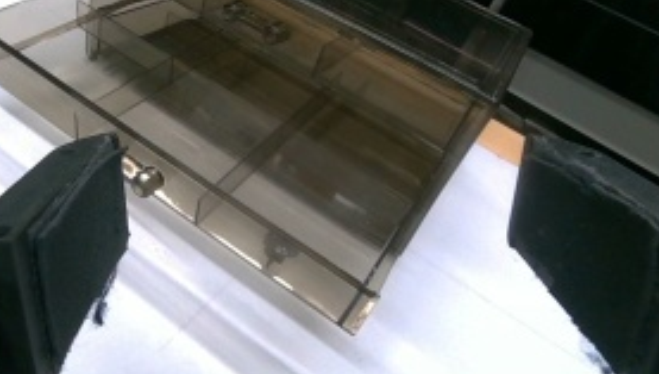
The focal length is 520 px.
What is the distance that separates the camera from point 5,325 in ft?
0.21

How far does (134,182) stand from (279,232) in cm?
6.4

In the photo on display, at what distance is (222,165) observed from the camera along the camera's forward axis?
11.40 inches

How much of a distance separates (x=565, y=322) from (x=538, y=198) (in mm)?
236

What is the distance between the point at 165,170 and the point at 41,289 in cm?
14.5

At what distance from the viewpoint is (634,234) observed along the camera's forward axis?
0.08 m

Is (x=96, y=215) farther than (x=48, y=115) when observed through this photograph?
No

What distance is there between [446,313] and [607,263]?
0.659 feet

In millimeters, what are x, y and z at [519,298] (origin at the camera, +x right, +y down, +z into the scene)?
(104, 61, 301)

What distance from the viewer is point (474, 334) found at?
27.1cm

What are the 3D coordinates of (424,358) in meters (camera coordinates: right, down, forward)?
(0.043, 0.078, 0.249)

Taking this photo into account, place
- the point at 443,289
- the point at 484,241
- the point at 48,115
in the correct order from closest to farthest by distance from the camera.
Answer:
the point at 48,115 < the point at 443,289 < the point at 484,241

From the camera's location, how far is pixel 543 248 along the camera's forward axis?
0.10 meters

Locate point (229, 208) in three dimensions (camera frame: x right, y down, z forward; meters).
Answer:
(-0.039, 0.008, 0.199)

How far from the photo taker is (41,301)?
0.07 meters

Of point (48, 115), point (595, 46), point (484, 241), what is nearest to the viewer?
point (48, 115)

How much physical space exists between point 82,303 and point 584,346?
0.928ft

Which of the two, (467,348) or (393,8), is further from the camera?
(393,8)

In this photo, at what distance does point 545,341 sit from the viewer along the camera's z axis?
0.935ft

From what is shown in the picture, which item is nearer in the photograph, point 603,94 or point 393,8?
point 393,8

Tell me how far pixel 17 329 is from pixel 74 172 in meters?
0.02

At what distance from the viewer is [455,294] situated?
28.6 centimetres

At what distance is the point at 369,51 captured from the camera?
0.23m
